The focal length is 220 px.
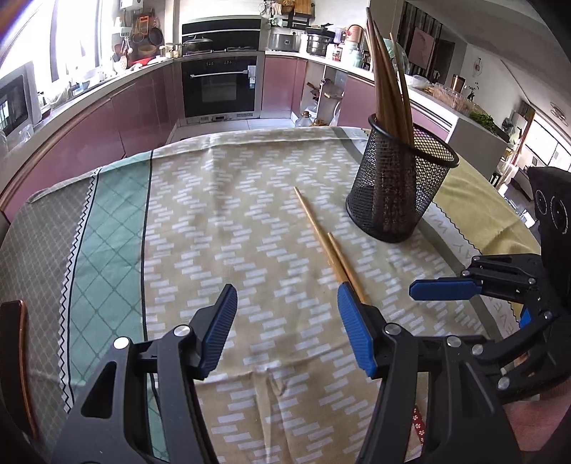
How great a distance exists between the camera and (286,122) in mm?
2148

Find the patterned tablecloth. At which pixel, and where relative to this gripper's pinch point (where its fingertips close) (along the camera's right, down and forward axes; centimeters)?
(220, 221), offset (-5.9, -4.4, 6.0)

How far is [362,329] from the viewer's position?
7.6 centimetres

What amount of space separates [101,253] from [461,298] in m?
0.307

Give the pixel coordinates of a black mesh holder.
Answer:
(400, 186)

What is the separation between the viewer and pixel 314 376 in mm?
115

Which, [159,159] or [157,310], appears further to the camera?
[159,159]

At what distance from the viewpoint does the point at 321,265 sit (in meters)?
0.171

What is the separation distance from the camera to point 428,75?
2427 millimetres

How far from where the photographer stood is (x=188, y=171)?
0.751 ft

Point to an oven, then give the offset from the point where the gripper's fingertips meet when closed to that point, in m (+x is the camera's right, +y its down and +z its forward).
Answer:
(218, 86), offset (-0.678, -1.475, 1.639)

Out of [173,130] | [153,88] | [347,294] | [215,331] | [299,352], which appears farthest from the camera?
[173,130]

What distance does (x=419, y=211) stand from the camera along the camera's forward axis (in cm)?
17.3

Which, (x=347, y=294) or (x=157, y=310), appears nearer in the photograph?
(x=347, y=294)

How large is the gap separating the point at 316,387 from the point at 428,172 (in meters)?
0.169

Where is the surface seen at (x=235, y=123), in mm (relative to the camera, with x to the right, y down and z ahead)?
(-529, -1109, 2036)

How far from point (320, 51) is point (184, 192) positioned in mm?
2077

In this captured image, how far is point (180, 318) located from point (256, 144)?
0.744 ft

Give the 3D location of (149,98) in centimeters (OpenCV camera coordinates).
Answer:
(-91.8, -88.6, 105.0)

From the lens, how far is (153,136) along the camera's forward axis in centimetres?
124.9
